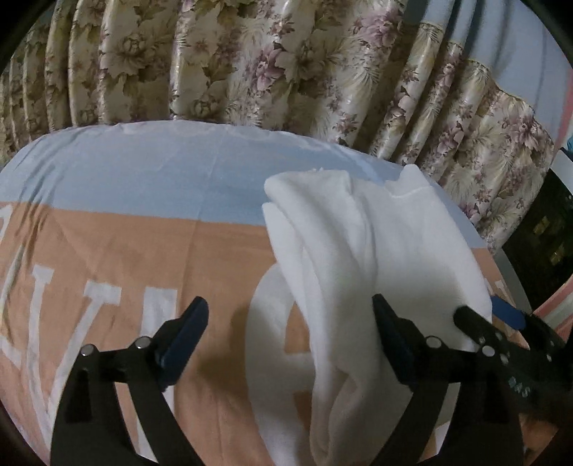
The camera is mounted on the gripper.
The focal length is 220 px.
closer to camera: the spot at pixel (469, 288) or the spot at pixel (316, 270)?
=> the spot at pixel (316, 270)
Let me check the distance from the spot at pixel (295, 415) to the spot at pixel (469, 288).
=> about 17.3 cm
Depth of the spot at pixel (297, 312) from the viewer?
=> about 14.9 cm
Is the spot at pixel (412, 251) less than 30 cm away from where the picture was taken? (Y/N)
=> Y
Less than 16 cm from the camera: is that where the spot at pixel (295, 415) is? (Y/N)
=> Y
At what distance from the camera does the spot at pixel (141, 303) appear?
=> about 11.9 cm
